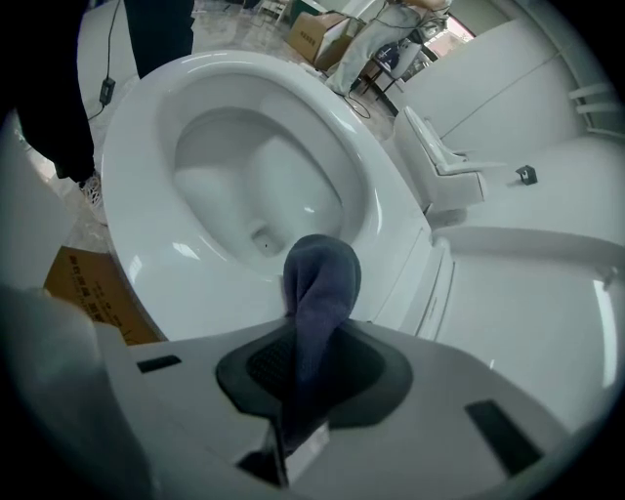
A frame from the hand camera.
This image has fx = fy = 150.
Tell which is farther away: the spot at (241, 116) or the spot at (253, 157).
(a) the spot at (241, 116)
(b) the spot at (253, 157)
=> (b)
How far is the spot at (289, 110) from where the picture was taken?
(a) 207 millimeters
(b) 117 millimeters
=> (a)
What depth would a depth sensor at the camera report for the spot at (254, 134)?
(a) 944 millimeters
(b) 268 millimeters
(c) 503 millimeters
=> (b)
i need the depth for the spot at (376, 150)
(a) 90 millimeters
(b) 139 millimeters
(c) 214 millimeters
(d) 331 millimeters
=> (c)
